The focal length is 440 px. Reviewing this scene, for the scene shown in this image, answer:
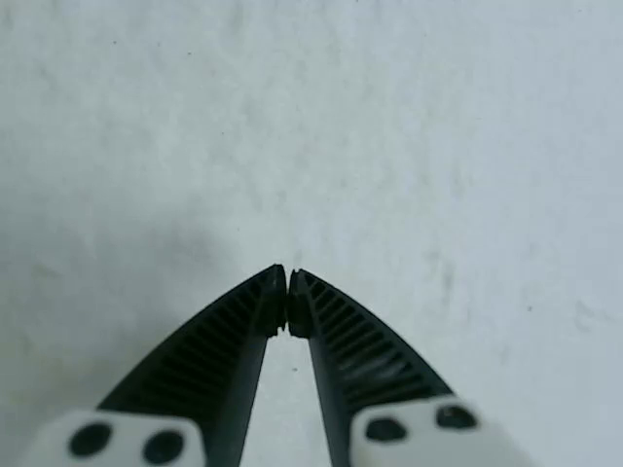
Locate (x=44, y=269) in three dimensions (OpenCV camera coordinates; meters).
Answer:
(-0.080, 0.013, 0.137)

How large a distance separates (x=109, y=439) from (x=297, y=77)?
0.15 metres

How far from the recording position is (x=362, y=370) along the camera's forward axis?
92mm

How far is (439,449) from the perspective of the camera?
71mm

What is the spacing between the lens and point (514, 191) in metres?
0.22

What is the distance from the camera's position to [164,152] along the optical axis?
0.16 meters

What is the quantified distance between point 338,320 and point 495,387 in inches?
5.17

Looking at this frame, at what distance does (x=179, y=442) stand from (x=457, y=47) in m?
0.21

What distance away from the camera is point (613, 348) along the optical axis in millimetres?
235

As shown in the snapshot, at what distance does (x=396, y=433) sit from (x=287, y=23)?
6.34 inches

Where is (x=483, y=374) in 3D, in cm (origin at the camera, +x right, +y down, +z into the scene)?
(7.9, 6.6, 19.9)

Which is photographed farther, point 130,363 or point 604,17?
point 604,17

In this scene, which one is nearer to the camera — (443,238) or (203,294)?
(203,294)

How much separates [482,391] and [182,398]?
0.16m

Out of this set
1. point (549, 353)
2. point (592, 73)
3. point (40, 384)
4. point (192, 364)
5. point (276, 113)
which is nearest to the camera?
point (192, 364)

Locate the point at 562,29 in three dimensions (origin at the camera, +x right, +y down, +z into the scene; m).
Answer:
(0.145, -0.112, 0.251)

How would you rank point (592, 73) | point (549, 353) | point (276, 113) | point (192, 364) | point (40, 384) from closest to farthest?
1. point (192, 364)
2. point (40, 384)
3. point (276, 113)
4. point (549, 353)
5. point (592, 73)

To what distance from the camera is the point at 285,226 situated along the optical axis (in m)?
0.17

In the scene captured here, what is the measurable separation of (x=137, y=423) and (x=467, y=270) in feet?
0.54

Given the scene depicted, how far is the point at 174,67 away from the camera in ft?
0.53

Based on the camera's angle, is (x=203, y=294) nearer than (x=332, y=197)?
Yes

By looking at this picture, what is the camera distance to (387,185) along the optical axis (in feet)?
0.63

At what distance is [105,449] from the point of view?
0.229 feet
